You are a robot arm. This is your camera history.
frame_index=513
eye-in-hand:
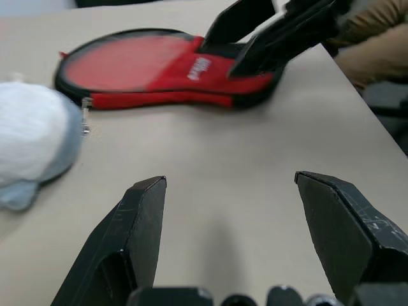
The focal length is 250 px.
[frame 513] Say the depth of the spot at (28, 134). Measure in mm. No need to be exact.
I'd estimate 150 mm.

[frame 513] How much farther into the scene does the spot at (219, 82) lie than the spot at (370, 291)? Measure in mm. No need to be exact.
Roughly 178 mm farther from the camera.

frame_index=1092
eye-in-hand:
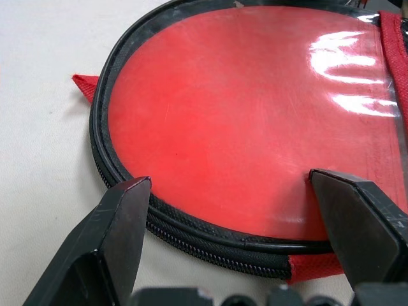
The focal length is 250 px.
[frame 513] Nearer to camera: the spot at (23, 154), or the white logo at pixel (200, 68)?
The spot at (23, 154) is nearer.

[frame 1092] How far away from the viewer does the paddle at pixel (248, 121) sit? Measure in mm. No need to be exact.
Estimated at 121 mm.

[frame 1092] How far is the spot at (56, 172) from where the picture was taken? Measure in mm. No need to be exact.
Roughly 124 mm.

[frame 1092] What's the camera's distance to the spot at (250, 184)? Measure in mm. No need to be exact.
Its depth is about 103 mm.

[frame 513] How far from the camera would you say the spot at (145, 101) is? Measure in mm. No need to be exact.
It's 231 mm away.

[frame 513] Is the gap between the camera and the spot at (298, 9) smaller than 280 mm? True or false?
True.

